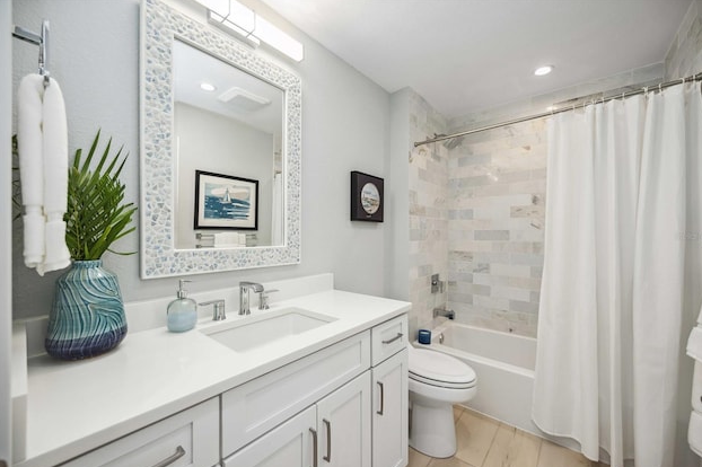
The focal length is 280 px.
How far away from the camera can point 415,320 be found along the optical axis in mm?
2202

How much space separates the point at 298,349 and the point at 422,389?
106 centimetres

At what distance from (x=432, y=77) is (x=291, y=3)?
1.09 meters

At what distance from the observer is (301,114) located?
5.17ft

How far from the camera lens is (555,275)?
1683 millimetres

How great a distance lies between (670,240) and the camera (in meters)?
1.34

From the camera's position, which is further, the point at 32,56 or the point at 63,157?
the point at 32,56

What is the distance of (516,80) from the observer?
2086mm

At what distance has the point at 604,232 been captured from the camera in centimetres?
158

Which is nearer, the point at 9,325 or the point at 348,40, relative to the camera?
the point at 9,325

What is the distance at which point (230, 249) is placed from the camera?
1.27 m

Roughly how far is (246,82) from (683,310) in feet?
7.87

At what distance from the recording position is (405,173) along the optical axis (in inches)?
84.8

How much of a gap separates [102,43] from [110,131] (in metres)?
0.29

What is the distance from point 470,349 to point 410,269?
107cm

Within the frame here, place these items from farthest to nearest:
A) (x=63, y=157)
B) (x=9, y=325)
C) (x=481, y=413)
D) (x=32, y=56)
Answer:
(x=481, y=413)
(x=32, y=56)
(x=63, y=157)
(x=9, y=325)

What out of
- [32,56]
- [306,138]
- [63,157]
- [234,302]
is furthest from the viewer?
[306,138]

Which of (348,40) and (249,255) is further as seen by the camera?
(348,40)

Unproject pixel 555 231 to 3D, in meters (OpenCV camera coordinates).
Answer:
(1.26, -0.01, 1.70)

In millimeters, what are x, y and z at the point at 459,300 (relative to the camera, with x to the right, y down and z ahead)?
(1041, 643, 2651)

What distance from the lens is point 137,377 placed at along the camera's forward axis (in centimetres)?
68

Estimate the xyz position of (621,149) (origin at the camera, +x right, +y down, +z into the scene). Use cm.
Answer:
(152, -47, 155)

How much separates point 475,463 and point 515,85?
257 cm
